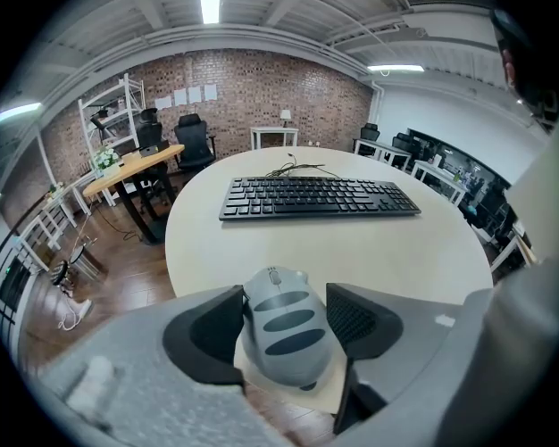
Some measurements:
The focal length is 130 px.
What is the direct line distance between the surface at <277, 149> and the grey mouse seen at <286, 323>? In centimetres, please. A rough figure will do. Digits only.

75

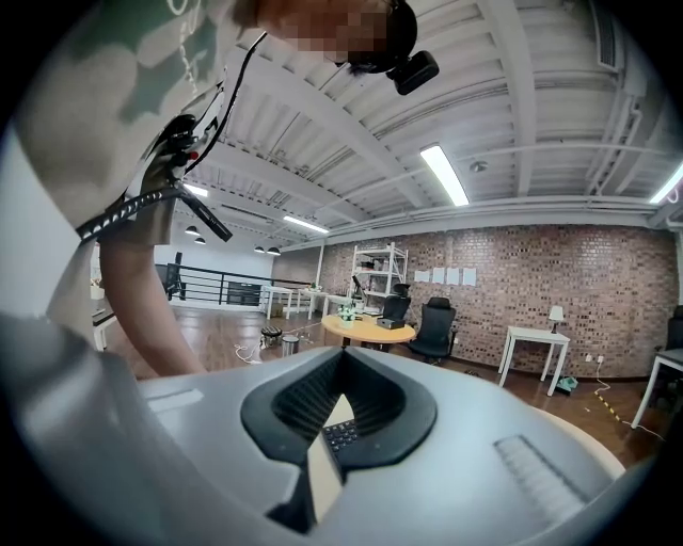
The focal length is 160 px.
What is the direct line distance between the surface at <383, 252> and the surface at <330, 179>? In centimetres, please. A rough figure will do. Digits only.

168

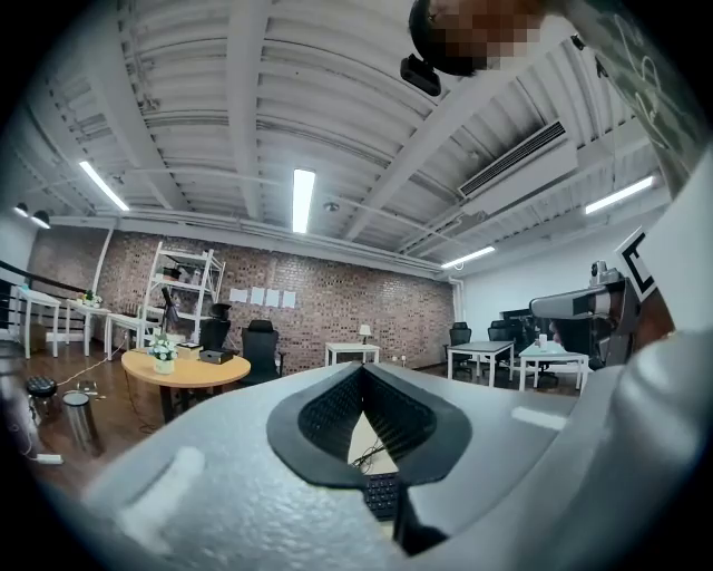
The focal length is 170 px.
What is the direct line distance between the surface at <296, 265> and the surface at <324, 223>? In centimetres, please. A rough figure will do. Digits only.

95

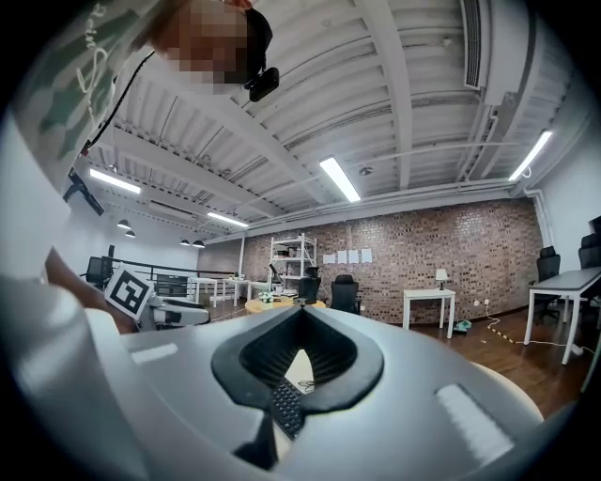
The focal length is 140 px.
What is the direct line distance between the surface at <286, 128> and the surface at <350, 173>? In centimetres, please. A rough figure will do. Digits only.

141

